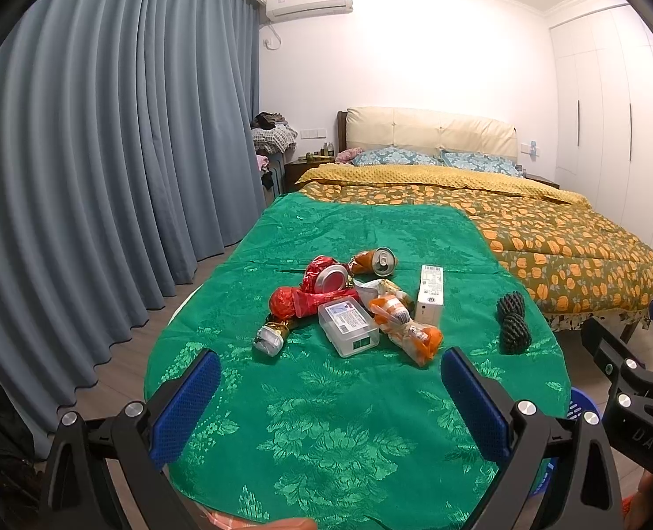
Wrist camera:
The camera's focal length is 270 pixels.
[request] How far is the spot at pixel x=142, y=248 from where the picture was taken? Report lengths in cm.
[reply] around 111.4 centimeters
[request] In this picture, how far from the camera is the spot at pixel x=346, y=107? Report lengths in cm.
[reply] around 226.5 centimeters
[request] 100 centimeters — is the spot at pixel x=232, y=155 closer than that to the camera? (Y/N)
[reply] N
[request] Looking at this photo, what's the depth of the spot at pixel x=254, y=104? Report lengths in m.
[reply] around 2.344 meters
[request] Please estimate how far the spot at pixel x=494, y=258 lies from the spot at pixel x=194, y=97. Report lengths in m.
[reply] around 1.793 meters
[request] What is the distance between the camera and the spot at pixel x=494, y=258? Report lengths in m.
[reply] around 0.564 meters
